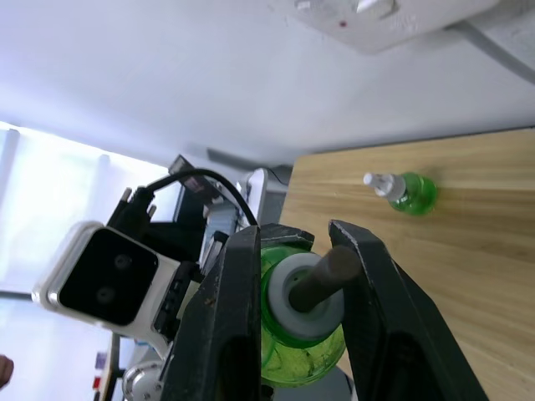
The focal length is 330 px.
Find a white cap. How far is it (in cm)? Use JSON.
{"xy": [389, 185], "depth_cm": 34.2}
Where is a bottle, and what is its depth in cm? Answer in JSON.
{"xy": [410, 192], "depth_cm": 35.7}
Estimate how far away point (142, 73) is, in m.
0.522
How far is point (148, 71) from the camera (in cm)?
51.4
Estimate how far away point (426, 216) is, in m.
0.408
